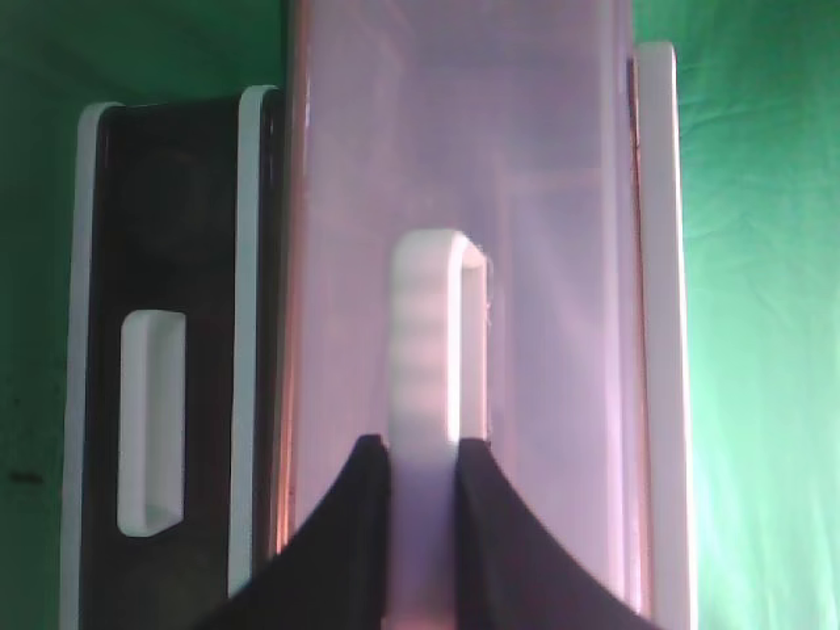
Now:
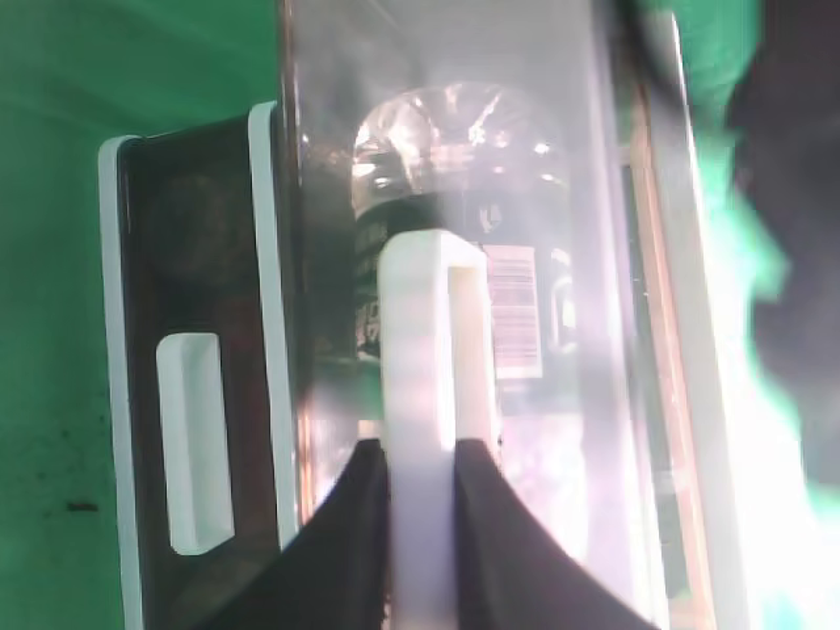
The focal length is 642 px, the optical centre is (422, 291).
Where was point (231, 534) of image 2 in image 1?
[180, 518]
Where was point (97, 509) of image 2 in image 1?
[42, 482]
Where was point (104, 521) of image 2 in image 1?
[48, 495]
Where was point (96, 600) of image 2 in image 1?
[32, 575]
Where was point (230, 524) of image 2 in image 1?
[179, 507]
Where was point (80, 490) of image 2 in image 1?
[27, 460]
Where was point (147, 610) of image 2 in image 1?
[84, 591]
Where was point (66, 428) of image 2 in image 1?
[18, 396]
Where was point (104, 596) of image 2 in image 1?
[41, 572]
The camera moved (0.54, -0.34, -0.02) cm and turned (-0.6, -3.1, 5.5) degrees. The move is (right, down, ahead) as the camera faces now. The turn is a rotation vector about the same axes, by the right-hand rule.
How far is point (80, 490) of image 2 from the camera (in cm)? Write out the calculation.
Match in image 1: (27, 460)
Lens distortion: small
Without the rotation = (27, 460) rotated by (0.6, 3.1, -5.5) degrees = (91, 482)
Parallax in x = 91 - 80 = 11 px
Pixels from centre = 91 - 422 = -331 px
Depth = (focal length * move right - pixels from centre * move ahead) / parallax = (642 * 0.54 - (-331) * (-0.02)) / 11 = (346.68 - 6.62) / 11 = 340.06 / 11 = 30.9 cm
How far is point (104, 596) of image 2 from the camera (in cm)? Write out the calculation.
Match in image 1: (41, 572)
Lens distortion: small
Without the rotation = (41, 572) rotated by (0.6, 3.1, -5.5) degrees = (115, 589)
Parallax in x = 115 - 104 = 11 px
Pixels from centre = 115 - 422 = -307 px
Depth = (focal length * move right - pixels from centre * move ahead) / parallax = (642 * 0.54 - (-307) * (-0.02)) / 11 = (346.68 - 6.14) / 11 = 340.54 / 11 = 31.0 cm
